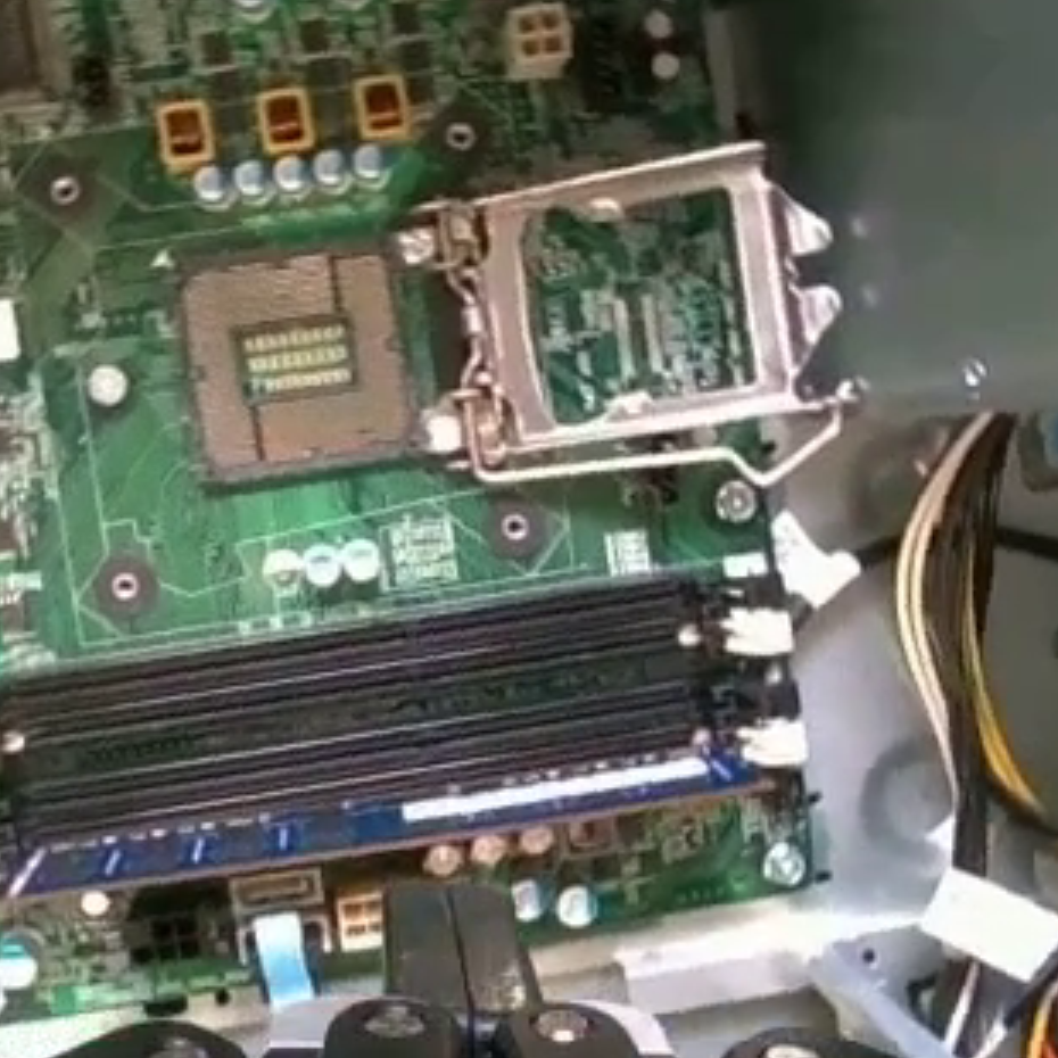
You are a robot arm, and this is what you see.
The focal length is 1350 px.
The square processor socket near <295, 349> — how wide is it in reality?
Around 4.0 centimeters.
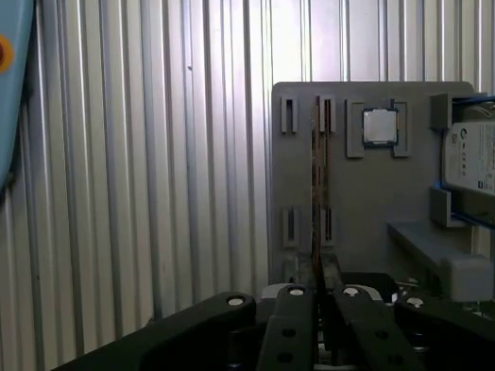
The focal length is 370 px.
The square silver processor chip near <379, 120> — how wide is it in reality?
Around 3.3 centimeters.
